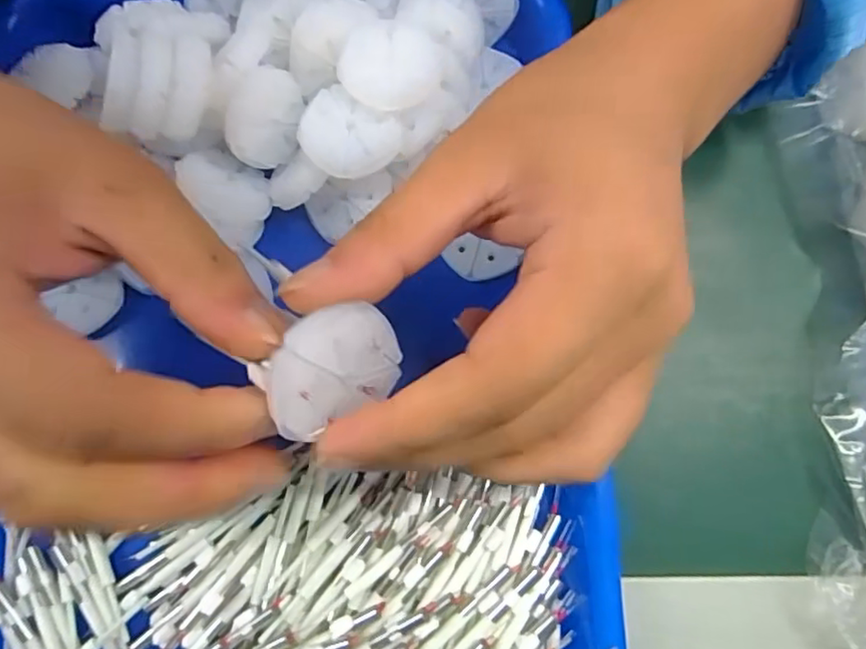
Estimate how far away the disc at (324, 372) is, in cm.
15.6
